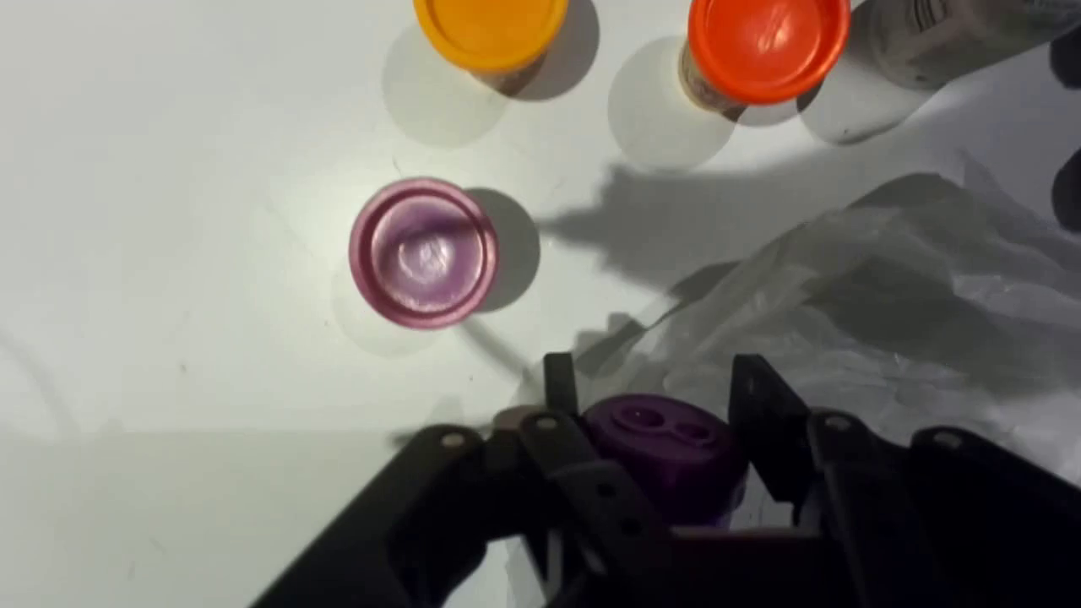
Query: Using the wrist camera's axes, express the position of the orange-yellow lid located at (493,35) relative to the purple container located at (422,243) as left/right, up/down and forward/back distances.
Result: 1.0 in to the right; 2.7 in up; 0.3 in back
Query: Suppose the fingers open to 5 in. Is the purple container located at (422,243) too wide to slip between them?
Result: no
